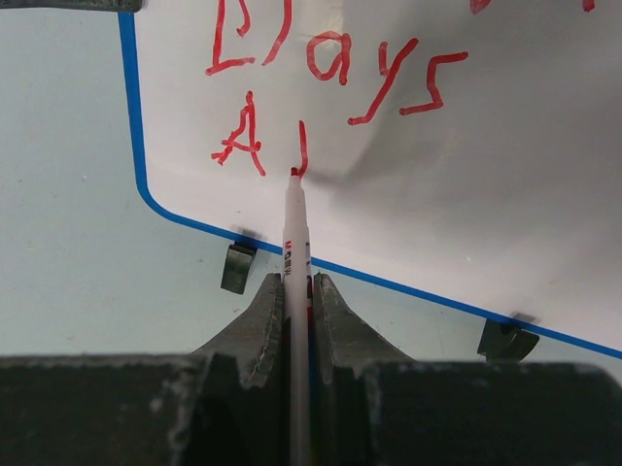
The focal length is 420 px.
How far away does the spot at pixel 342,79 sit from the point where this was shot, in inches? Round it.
6 in
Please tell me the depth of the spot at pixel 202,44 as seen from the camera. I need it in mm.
147 mm
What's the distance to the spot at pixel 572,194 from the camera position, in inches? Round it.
6 in
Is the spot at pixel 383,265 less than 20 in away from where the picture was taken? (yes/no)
Yes
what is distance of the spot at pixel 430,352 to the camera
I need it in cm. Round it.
24 cm
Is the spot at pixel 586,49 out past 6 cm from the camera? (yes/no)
Yes
